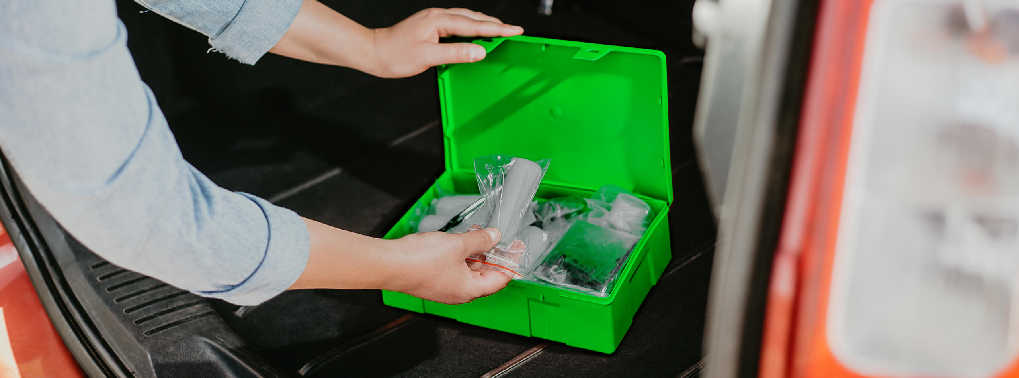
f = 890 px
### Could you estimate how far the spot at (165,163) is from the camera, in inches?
It's about 22.6 inches away.

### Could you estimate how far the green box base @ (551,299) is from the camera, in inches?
It's about 35.2 inches away.

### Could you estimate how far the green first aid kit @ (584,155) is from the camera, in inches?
It's about 40.9 inches away.

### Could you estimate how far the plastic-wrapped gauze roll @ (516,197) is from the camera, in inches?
It's about 36.2 inches away.

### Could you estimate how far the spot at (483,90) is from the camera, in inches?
It's about 40.5 inches away.

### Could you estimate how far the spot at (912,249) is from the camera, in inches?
It's about 19.9 inches away.

